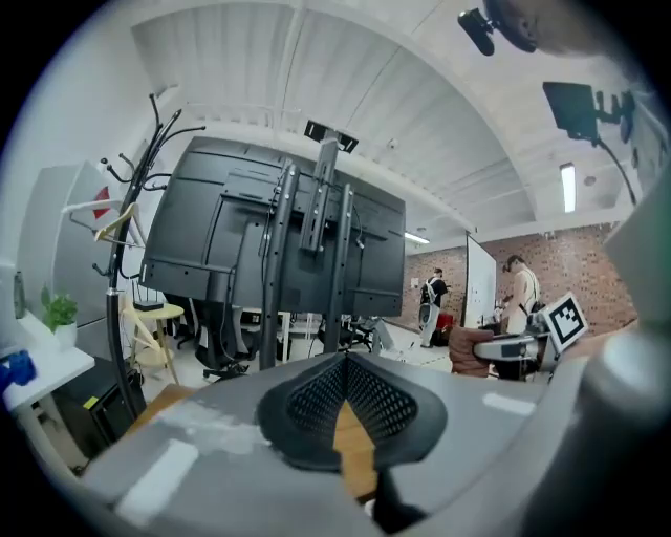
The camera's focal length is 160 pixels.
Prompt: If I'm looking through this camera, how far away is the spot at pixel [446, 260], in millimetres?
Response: 3276 millimetres

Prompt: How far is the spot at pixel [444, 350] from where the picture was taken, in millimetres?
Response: 2401 millimetres

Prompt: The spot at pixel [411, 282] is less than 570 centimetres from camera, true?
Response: Yes

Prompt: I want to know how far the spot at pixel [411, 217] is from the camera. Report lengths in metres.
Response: 3.018 metres

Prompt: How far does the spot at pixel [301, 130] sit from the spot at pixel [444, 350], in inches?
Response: 158.6 inches

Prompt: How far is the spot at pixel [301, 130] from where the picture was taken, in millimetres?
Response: 1509 millimetres

